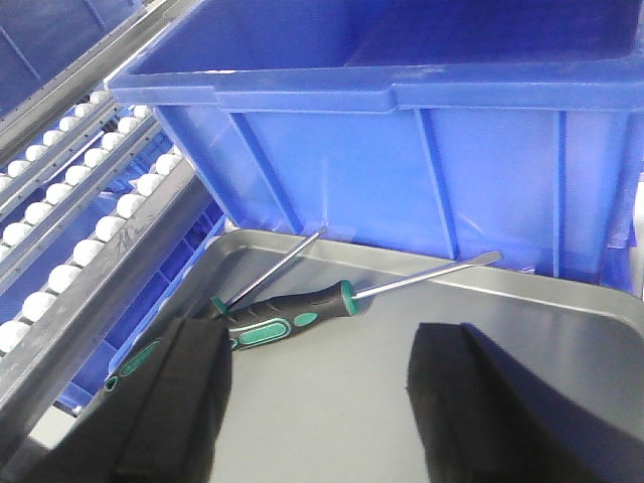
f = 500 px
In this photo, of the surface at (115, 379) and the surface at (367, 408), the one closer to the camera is the surface at (367, 408).
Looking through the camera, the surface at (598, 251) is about 11.5 inches away.
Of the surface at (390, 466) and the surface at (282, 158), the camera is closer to the surface at (390, 466).
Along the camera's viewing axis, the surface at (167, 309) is 16.3 inches out.
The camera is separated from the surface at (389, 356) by 13.0 inches.
